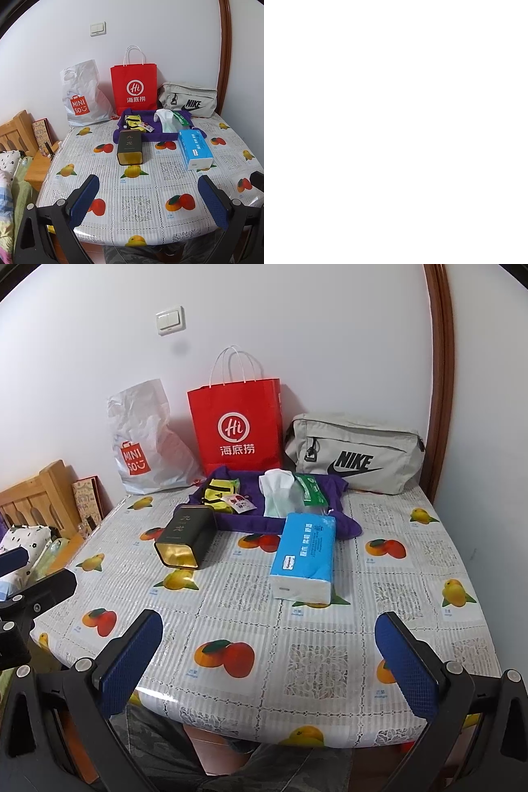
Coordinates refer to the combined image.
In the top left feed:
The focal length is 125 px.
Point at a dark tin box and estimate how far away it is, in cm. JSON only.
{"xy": [130, 147], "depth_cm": 38.9}
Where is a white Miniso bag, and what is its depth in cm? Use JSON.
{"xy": [83, 95], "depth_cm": 47.8}
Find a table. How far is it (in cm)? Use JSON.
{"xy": [142, 203], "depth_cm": 30.8}
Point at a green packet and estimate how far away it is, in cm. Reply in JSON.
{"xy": [180, 119], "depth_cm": 54.9}
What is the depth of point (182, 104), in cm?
63.4
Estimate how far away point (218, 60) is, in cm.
63.8
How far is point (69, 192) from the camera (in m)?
0.31
